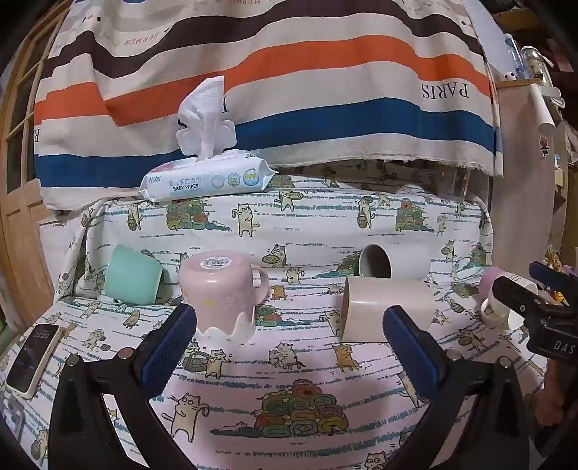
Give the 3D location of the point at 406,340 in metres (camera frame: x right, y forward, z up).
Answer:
(0.050, 0.077, -0.041)

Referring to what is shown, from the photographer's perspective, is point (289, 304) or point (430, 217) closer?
point (289, 304)

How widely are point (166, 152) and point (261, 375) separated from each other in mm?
403

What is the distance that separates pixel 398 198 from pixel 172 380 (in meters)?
0.43

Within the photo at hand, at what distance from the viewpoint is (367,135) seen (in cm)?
33.3

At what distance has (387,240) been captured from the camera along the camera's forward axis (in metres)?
0.37

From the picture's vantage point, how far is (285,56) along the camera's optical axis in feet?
0.97

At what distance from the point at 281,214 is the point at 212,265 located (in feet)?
0.49

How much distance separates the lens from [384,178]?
493 mm

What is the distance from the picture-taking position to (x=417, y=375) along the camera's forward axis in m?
0.06

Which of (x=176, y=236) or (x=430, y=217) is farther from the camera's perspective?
(x=430, y=217)

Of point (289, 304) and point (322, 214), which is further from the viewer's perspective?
point (322, 214)

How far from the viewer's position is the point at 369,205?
0.36m

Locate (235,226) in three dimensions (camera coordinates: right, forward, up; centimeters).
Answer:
(-8.1, 33.4, 2.4)

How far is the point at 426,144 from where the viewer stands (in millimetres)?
371

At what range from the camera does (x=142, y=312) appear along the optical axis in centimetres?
27.0

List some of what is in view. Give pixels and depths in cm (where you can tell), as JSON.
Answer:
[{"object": "white cup", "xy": [394, 262], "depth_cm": 29.6}, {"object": "mint cup", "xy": [132, 275], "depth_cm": 27.7}, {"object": "white-and-pink mug", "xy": [492, 285]}, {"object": "striped cloth", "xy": [271, 80], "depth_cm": 32.0}, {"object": "beige cup", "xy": [380, 310]}, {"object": "phone", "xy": [33, 354]}]

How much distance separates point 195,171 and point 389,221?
0.33 meters
